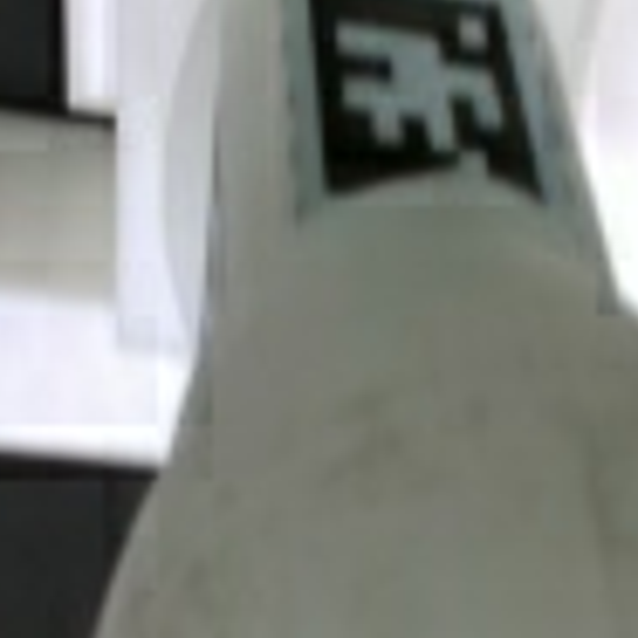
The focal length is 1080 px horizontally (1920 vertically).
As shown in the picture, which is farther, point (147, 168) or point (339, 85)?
point (147, 168)

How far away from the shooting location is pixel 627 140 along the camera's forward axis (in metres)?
0.180

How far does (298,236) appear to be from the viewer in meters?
0.096

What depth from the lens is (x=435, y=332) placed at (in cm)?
8.6

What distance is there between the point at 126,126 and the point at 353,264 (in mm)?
55

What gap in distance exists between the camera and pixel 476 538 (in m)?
0.076

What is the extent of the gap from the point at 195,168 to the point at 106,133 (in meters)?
0.067

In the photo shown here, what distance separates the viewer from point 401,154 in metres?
0.103

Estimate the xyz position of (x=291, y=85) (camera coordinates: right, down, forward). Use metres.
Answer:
(-0.003, -0.013, 0.108)

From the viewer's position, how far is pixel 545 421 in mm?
82

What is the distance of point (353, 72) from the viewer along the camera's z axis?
0.359ft

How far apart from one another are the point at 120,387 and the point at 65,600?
0.076m

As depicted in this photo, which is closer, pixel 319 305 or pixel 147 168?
pixel 319 305

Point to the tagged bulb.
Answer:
(435,579)

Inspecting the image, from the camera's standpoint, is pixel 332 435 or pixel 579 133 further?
pixel 579 133

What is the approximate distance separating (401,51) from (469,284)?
27mm

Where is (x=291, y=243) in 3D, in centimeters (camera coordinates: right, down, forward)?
(-0.2, -0.4, 9.6)

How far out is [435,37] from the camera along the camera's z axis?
0.115m
